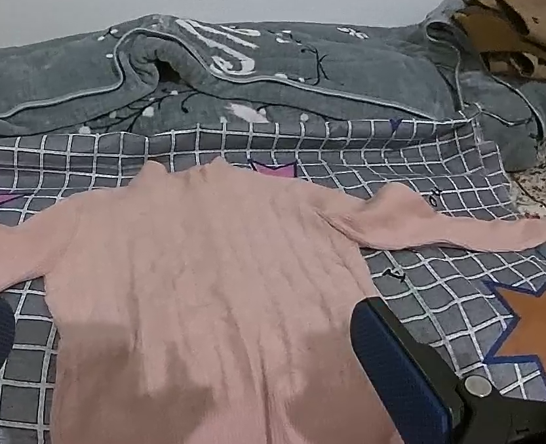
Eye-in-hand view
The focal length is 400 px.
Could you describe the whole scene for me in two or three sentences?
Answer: A pink garment lies spread out with its sleeves stretched to either side on a dark grey sheet with white grid lines and colourful stars. Behind it is a bunched-up grey blanket with a floral pattern, with some brown fabric in the top right corner and a pale wall beyond. Dark gripper fingers reach in from the lower edges.
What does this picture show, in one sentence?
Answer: A pink long-sleeved top is spread out on a dark checked sheet, with a grey blanket bunched up behind it and parts of a gripper at the edges.
How far from the camera would you say the pink knit sweater at <215, 307> is in m?
Answer: Around 0.383 m.
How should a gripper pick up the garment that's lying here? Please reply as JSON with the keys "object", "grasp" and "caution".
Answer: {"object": "pink long-sleeved top", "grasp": "pinch a fold of the fabric near a shoulder and lift slowly", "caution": "avoid catching the sheet underneath or pulling hard enough to stretch the fabric"}
Tell me the distance between the camera and the grey quilt at <122, 96>. Report lengths in m.
Answer: Around 0.608 m.
What's the straight distance from the pink knit sweater at <215, 307> over to the grey checked sheet at <438, 300> in m?
Answer: Around 0.246 m.
What's the distance from my viewpoint to the spot at <275, 199> in m?
Answer: Around 0.565 m.
